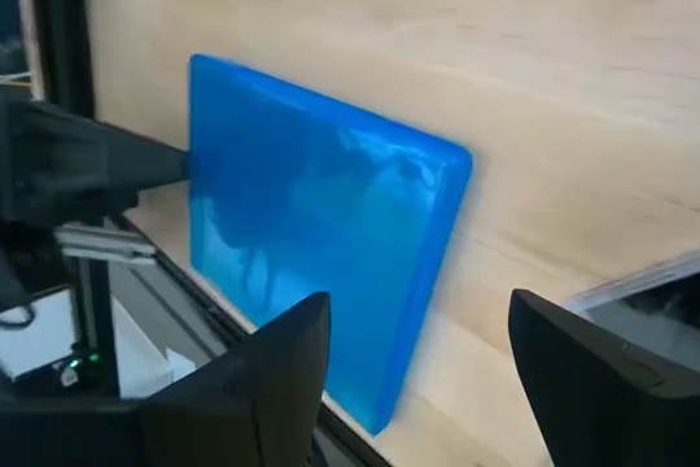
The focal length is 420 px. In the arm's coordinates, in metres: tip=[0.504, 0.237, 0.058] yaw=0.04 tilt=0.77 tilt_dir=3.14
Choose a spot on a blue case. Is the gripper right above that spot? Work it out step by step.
Blue case: pixel (328, 187)
Spot straight below the gripper: (518, 254)
Offset right in the picture ≈ -0.084 m
Offset up in the picture ≈ 0.012 m
Picture right, in the arm's axes = (cos(yaw), sin(yaw)) = (cos(0.04), sin(0.04)) = (0.999, 0.040)
Picture up, in the arm's axes = (-sin(yaw), cos(yaw)) = (-0.040, 0.999)
Move = offset right · picture right + offset up · picture up = -0.084 · (0.999, 0.040) + 0.012 · (-0.040, 0.999) = (-0.084, 0.009) m
Target = tip + move = (0.504, 0.237) + (-0.084, 0.009) = (0.420, 0.246) m
Length of the move = √((-0.084)² + 0.009²) = 0.084 m
Lined up (within 0.02 m)? 0.084 ≥ 0.02, so no
